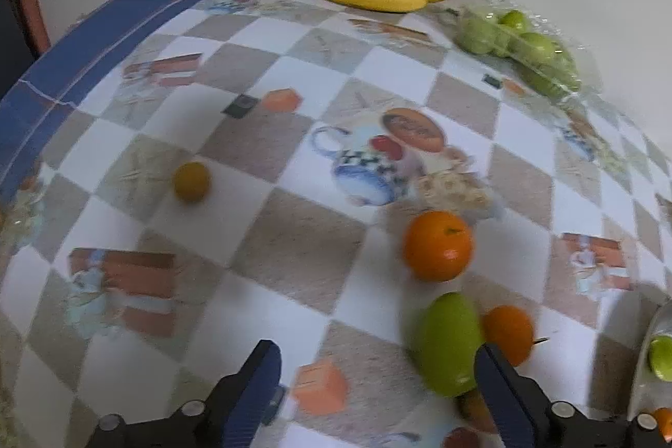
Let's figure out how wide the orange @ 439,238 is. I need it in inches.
About 1.5 inches.
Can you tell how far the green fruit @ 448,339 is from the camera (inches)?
About 5.8 inches.
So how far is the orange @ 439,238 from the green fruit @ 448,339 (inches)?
About 2.1 inches.
